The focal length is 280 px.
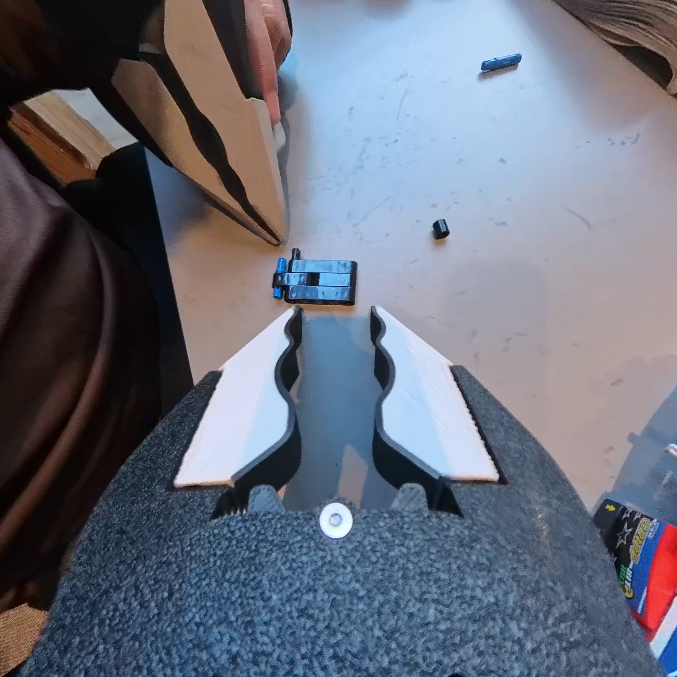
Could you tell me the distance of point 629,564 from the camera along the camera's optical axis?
0.10m

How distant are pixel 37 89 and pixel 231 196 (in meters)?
0.27

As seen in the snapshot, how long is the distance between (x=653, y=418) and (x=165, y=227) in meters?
0.28

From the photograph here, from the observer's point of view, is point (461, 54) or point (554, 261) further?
point (461, 54)

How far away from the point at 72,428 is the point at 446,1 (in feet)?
1.30

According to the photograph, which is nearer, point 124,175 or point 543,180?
point 543,180

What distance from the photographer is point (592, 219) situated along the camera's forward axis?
154 millimetres

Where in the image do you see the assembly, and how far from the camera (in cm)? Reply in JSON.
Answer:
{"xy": [318, 282], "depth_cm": 15.8}

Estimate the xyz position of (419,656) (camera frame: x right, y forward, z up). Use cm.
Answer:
(1.1, 3.8, -4.2)

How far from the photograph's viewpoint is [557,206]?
158 mm

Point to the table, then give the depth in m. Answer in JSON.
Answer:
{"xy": [476, 311], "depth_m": 0.149}

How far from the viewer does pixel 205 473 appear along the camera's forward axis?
0.208ft

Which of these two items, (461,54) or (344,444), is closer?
(344,444)

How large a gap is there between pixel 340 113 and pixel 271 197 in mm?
96

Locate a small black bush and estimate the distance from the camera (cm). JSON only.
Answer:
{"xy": [440, 229], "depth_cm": 15.6}

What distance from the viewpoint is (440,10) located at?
20.4cm

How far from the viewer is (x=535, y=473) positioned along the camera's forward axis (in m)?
0.06

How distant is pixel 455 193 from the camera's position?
168 millimetres

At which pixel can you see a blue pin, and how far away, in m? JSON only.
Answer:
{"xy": [501, 62], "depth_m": 0.181}

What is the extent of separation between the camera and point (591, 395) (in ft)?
0.44

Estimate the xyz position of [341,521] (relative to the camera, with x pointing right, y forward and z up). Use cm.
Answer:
(0.1, 5.6, -3.6)
